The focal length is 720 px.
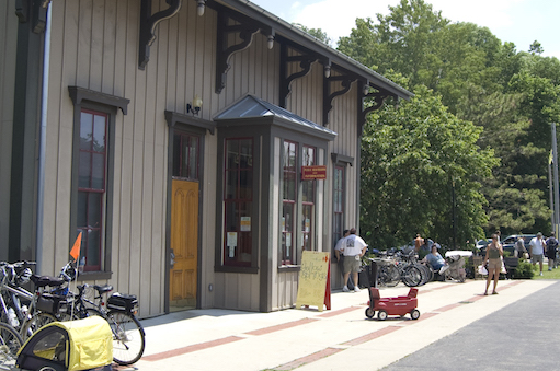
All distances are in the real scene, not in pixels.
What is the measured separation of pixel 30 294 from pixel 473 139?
24089 mm

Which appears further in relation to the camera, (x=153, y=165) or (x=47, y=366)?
(x=153, y=165)

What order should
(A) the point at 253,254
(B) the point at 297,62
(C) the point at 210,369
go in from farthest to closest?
(B) the point at 297,62, (A) the point at 253,254, (C) the point at 210,369

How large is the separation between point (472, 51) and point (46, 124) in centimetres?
4509

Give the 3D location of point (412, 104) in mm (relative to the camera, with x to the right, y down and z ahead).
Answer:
(5303, -3241, 28612)

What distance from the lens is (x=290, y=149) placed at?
47.5 feet

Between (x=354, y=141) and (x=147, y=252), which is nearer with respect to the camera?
(x=147, y=252)

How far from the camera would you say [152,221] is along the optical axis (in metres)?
12.2

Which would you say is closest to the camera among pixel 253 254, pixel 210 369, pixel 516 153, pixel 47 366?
pixel 47 366

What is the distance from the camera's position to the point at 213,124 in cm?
1386

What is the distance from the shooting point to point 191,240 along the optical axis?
13411 millimetres

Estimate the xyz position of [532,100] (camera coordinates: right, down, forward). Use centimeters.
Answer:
(1906, -646, 5402)

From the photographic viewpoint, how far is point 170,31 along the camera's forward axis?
1286 centimetres

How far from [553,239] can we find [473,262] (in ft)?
35.5

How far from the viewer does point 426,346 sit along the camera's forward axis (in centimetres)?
1040

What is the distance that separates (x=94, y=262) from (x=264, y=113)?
15.3ft

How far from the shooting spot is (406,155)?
2655 centimetres

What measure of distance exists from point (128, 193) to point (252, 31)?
4392 millimetres

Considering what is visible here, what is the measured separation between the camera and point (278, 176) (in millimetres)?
13926

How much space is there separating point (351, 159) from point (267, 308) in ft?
24.0

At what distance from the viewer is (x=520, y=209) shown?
45.4 meters

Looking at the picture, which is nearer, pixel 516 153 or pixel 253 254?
pixel 253 254

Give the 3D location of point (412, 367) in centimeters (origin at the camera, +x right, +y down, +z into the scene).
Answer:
(164, 225, 884)
